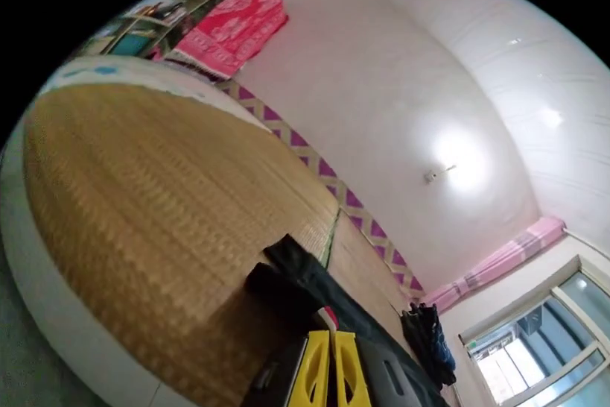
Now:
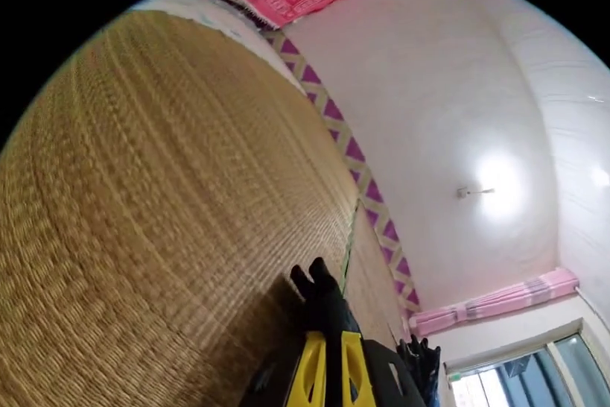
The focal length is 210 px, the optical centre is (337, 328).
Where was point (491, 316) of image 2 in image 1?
[491, 280]
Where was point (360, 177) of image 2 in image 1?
[336, 190]
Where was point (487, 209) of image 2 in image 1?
[456, 184]
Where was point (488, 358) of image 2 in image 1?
[499, 320]
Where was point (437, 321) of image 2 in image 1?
[442, 300]
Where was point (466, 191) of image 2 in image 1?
[432, 175]
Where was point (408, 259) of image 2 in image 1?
[400, 250]
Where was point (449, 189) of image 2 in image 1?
[416, 177]
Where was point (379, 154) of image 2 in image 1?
[347, 166]
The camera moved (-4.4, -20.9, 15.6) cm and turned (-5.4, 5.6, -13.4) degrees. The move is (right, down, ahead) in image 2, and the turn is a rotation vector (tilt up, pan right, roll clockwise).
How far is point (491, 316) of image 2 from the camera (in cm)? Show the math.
Match in image 1: (491, 280)
Lens distortion: too large to triangulate
Estimated depth ≈ 205.5 cm
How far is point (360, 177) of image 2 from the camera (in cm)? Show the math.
Match in image 1: (336, 190)
Lens distortion: too large to triangulate
Estimated depth ≈ 165.6 cm
